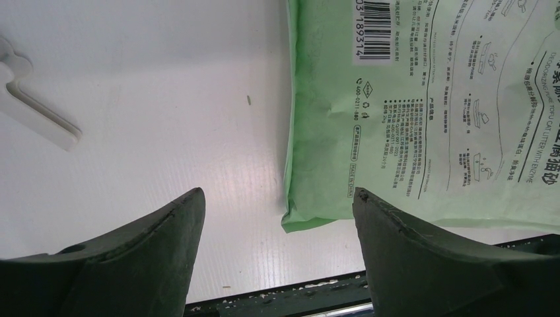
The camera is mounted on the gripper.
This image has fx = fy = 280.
Do you disagree or agree: the gripper isn't to the right of the white clip @ (20, 107) in the wrist camera image.
Answer: disagree
Would the green bag @ (426, 76) be on the left or right hand side of a person facing the camera head-on?
Answer: left
Which direction, left or right, would a camera pan that heads toward the white clip @ (20, 107)?
Answer: left
